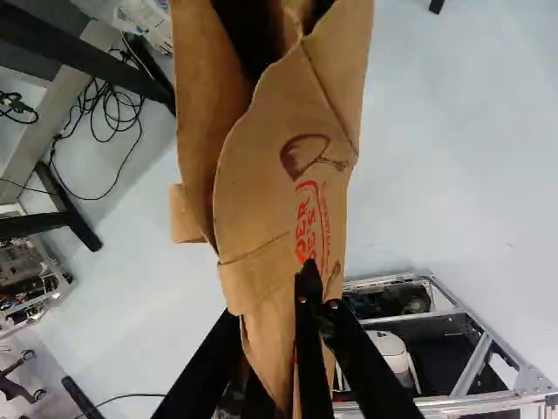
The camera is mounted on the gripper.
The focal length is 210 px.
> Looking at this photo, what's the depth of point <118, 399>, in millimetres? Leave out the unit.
1362
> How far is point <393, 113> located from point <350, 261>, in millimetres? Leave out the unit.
606
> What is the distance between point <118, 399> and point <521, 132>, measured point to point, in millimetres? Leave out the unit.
2586
